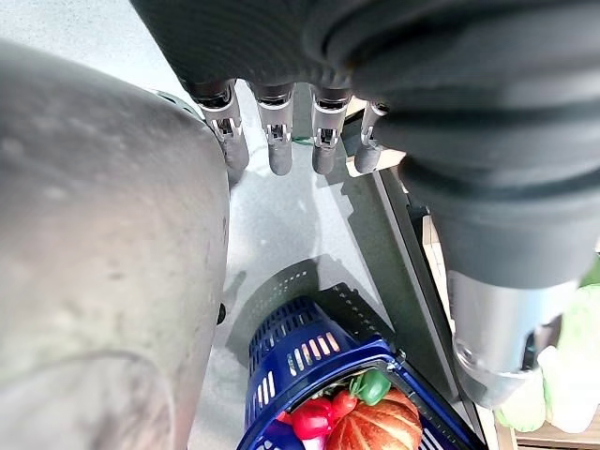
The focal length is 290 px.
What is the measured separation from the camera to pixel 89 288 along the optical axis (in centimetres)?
6.6

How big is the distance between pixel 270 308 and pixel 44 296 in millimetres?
743

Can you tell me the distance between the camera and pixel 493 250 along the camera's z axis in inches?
3.08

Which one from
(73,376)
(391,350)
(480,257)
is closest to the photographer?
(73,376)

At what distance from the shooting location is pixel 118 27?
58.0cm

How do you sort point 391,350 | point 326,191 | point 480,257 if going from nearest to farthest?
point 480,257, point 391,350, point 326,191

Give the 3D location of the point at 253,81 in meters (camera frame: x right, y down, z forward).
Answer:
(-0.015, -0.046, 0.083)

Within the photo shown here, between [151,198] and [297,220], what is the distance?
2.156 feet

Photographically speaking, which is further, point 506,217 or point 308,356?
point 308,356

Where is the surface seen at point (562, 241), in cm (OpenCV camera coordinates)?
(6.1, -0.1, 6.9)

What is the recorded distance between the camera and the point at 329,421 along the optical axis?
0.594 m

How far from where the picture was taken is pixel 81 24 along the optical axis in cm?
56.8

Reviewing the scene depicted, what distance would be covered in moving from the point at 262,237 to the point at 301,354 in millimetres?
341

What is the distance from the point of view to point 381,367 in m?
0.426

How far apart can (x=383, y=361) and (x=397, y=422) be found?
258 millimetres

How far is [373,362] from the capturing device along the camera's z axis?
1.368 ft

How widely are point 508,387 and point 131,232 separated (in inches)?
6.43

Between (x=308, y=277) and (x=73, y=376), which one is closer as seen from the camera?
(x=73, y=376)

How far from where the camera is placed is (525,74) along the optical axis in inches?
1.90

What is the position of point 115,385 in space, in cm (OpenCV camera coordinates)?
(-4.5, 3.3, 6.9)

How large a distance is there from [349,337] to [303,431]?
0.838ft

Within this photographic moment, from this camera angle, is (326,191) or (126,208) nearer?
(126,208)

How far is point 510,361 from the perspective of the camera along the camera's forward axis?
117mm
